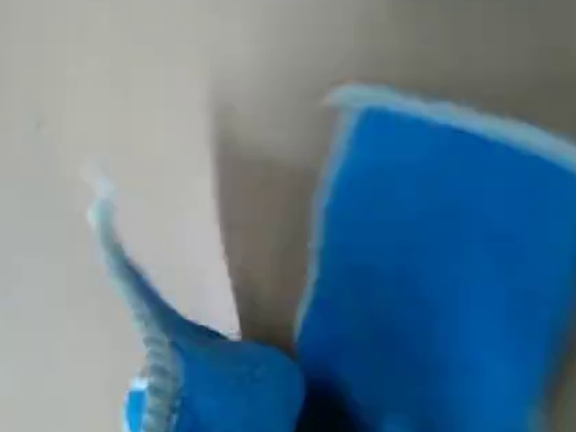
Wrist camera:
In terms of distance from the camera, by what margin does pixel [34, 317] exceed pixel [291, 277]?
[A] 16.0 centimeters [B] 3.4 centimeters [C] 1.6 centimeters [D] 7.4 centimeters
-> B
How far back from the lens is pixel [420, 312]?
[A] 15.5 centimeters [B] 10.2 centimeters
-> A
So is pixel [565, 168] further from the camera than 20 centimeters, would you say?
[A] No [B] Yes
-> A
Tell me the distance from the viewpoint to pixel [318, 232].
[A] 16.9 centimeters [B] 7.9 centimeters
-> A
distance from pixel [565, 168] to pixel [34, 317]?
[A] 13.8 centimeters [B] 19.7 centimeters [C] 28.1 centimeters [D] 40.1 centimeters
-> B
